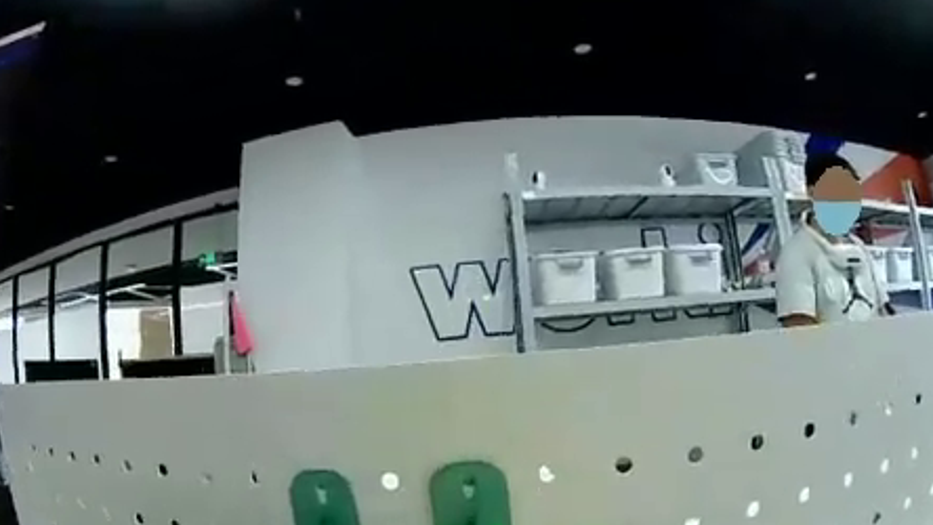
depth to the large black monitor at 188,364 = 111.6 inches
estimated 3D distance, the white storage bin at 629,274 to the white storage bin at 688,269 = 13.3 inches
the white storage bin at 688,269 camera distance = 80.9 inches
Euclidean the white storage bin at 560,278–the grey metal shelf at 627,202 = 27.6 inches
